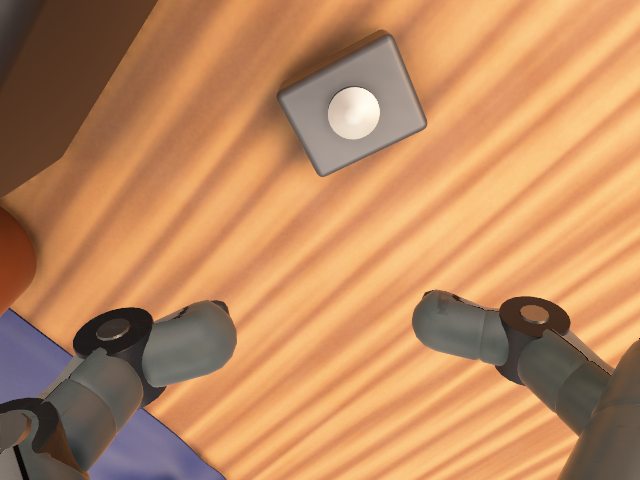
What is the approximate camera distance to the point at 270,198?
22.6 centimetres

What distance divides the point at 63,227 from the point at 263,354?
128 millimetres

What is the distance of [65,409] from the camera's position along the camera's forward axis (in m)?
0.082

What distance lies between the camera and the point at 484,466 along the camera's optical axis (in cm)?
32.4

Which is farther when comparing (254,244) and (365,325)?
(365,325)

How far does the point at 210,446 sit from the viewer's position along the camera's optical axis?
1.032 ft

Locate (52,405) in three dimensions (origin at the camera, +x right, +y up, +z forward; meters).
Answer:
(-0.047, -0.029, 0.081)

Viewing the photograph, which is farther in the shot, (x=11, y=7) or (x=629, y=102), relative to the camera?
(x=629, y=102)

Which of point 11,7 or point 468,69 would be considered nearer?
point 11,7

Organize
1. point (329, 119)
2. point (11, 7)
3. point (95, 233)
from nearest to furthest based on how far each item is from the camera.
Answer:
1. point (11, 7)
2. point (329, 119)
3. point (95, 233)

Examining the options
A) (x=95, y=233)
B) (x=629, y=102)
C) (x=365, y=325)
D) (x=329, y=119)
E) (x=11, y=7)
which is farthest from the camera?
(x=365, y=325)

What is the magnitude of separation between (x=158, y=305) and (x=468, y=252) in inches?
6.70

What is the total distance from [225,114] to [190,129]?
18mm

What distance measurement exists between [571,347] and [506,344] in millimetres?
12

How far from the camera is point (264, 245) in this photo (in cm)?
23.9

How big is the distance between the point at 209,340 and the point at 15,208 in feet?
0.605

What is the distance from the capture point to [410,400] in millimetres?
293

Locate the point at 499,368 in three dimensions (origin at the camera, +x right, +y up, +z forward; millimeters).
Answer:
(38, -28, 100)

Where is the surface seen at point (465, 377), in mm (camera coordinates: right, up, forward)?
(89, -84, 284)

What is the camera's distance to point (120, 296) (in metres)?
0.255

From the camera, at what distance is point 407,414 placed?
299 millimetres

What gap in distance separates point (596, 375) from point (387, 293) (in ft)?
0.571

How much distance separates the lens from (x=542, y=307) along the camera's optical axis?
0.097m
